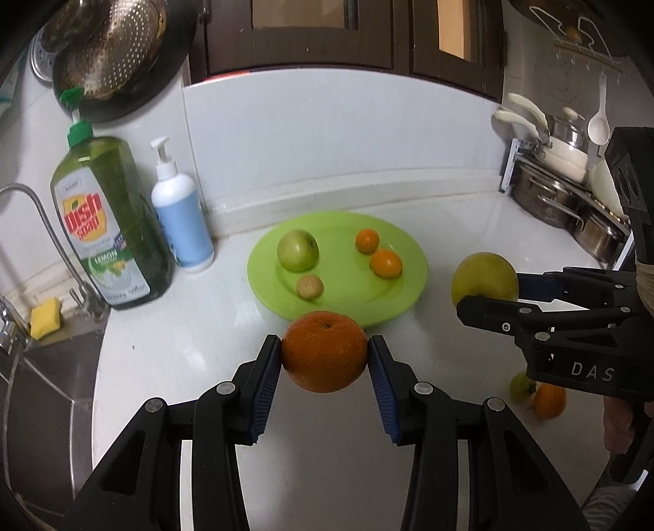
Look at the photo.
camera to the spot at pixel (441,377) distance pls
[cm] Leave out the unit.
20.3
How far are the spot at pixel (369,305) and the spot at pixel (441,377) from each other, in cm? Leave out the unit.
10.5
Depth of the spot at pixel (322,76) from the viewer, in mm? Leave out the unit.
284
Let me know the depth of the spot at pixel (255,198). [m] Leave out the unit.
0.379
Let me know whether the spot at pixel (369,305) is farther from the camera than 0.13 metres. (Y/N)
Y
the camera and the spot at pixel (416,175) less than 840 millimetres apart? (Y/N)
Y
